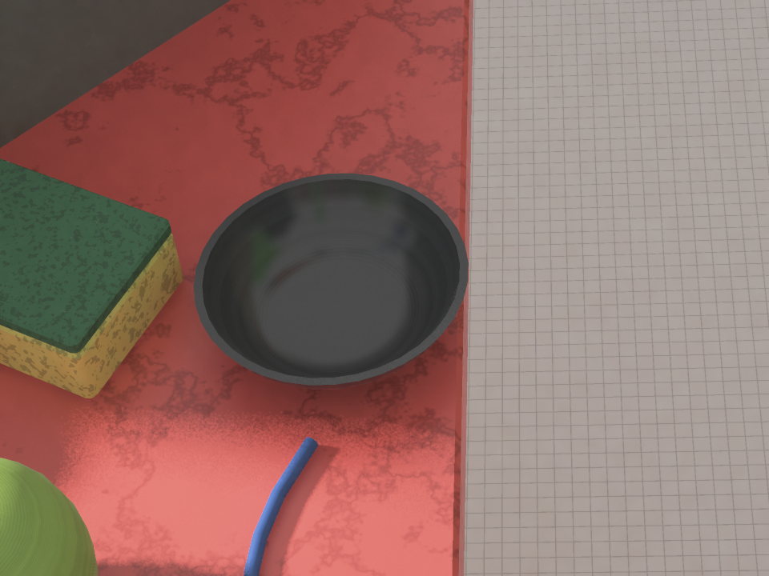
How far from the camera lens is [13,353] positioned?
2.303 ft

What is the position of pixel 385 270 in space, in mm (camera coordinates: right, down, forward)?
(0, -6, 722)

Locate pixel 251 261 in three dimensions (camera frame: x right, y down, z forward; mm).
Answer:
(-47, -10, 720)

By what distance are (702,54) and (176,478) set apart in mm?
1247

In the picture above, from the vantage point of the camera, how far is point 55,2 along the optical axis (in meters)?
0.76

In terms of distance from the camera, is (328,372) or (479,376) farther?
(479,376)

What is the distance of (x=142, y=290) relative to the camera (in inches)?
27.78

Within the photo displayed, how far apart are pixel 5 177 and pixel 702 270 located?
1.03 meters

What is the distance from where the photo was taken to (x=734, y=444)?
1.56 m

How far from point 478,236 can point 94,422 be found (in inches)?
41.20

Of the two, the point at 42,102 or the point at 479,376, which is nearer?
the point at 42,102

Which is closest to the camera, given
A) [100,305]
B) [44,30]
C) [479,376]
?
[100,305]

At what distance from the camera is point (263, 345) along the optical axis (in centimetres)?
70.3

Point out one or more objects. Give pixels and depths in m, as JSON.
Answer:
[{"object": "bowl", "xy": [331, 280], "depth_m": 0.721}]

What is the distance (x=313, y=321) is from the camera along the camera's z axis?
0.71m

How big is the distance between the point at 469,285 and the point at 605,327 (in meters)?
0.12

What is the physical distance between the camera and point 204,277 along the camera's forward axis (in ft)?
2.30

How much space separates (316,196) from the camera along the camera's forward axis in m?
0.72
